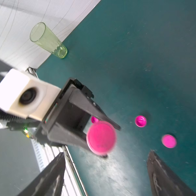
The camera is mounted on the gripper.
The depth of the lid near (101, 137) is 117 mm.
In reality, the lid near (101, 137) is 32 mm wide.
